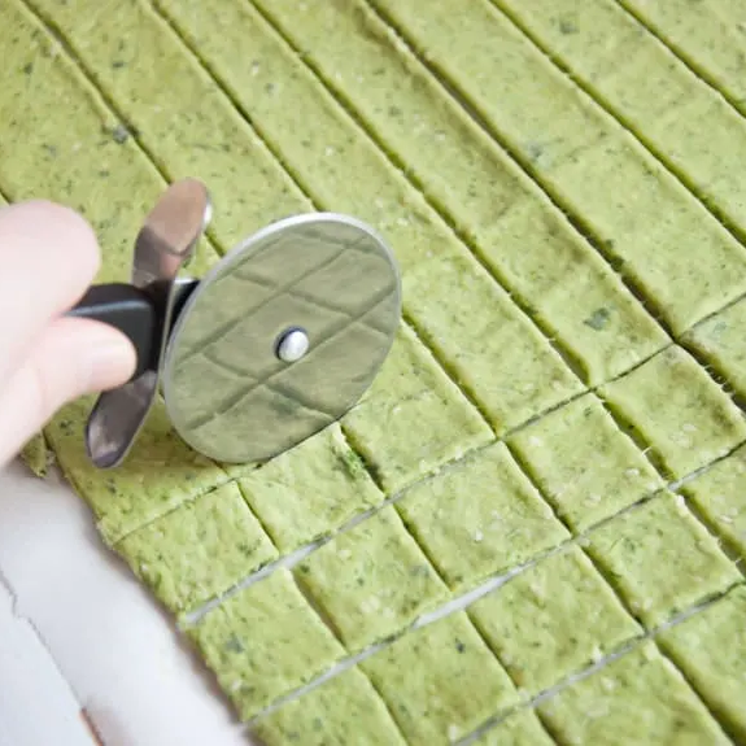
> Width of the pizza cutter at pixel (244, 330) please. Roughly is fine.
About 7 centimetres, judging by the image.
> How far back from the lens is the metal prong of cutter at pixel (158, 280)? Roughly is fine.
That's 38 centimetres.
> Whats the length of the metal prong of cutter at pixel (158, 280)
Roughly is fine.
I'd put the metal prong of cutter at pixel (158, 280) at 7 centimetres.
> What's the camera depth reading for the pizza cutter at pixel (244, 330)? Roughly is fine.
40 centimetres.
